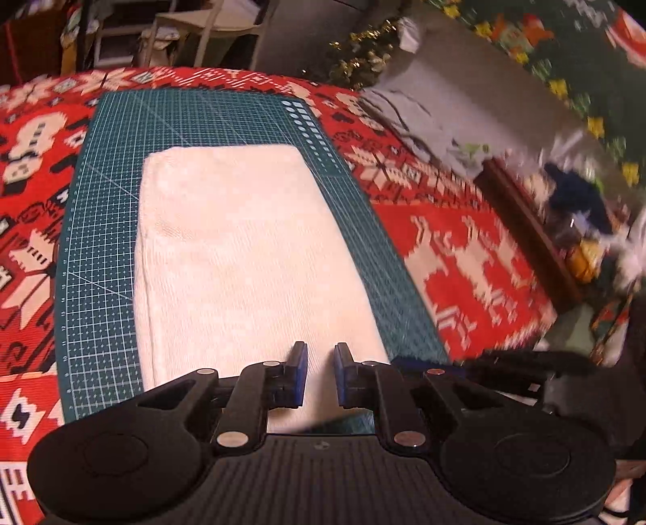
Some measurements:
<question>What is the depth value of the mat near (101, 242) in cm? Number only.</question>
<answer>17.5</answer>
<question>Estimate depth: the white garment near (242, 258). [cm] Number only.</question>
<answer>16.7</answer>
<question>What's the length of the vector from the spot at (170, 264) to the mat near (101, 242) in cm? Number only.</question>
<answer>8.7</answer>
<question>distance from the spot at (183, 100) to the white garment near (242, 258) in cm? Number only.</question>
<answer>28.3</answer>
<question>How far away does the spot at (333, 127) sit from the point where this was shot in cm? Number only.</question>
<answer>39.3</answer>
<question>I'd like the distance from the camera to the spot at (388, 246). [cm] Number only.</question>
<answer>29.6</answer>
